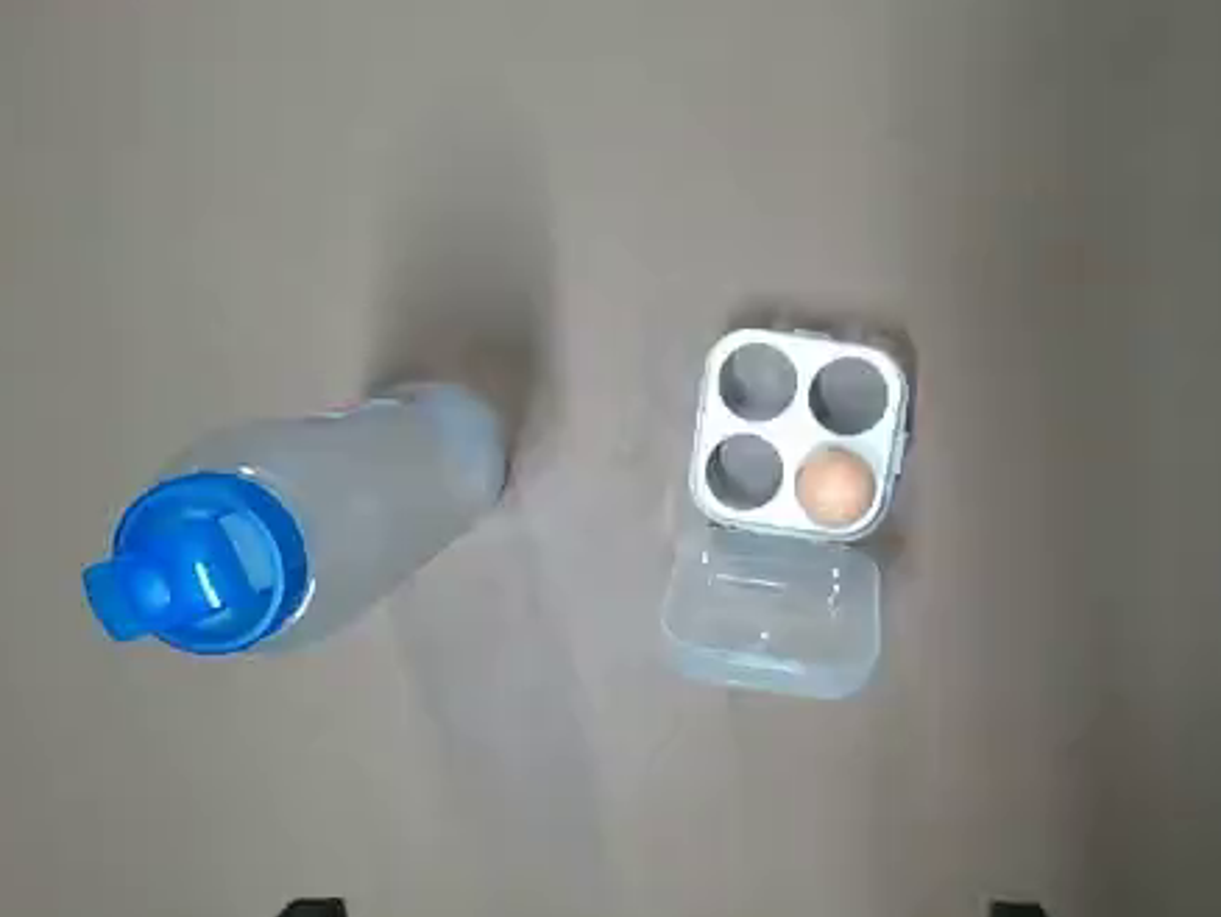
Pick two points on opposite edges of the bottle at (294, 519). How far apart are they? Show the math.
Physical size ≈ 8.5 cm
Edges: (273, 423), (321, 637)
Size in the image = √((321 - 273)² + (637 - 423)²) = 219 px
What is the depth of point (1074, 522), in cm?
59.3
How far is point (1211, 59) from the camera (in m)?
0.534
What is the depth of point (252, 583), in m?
0.366
